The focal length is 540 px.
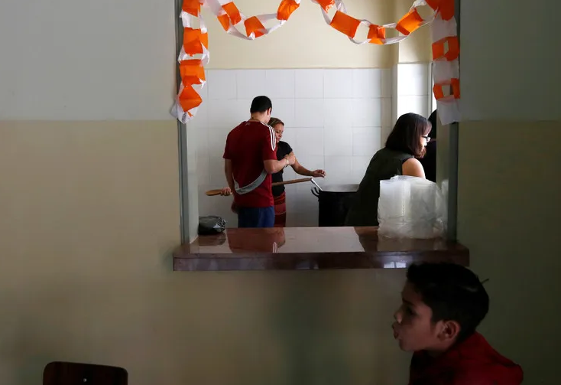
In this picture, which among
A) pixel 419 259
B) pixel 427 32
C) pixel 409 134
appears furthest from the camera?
pixel 427 32

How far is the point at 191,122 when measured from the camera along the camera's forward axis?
2.06m

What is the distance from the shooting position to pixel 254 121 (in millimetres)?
2976

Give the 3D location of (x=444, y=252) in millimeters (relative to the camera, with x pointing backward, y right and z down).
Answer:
(-1768, 545, 198)

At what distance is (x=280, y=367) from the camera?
78.3 inches

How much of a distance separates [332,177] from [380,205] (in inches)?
87.7

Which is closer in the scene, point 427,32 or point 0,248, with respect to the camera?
point 0,248

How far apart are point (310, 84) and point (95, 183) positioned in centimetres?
254

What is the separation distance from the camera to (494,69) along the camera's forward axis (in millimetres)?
1830

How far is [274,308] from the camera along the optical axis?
197 cm

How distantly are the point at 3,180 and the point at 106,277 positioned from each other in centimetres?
49

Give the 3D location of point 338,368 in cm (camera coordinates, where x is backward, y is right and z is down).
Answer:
(-199, 22, 65)

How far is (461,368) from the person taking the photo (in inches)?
45.4

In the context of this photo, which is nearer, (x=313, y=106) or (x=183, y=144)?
(x=183, y=144)

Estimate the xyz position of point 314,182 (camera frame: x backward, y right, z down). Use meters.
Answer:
(-3.94, 0.25, -0.07)

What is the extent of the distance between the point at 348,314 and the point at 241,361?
0.43m

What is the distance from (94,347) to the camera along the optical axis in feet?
6.50

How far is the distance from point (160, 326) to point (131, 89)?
85 cm

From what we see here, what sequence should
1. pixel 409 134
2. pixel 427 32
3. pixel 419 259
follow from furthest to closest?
pixel 427 32 > pixel 409 134 > pixel 419 259

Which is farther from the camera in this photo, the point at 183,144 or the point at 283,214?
the point at 283,214

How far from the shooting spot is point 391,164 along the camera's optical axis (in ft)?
7.62

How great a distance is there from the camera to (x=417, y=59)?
12.8 feet

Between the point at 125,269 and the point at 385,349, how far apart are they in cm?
99
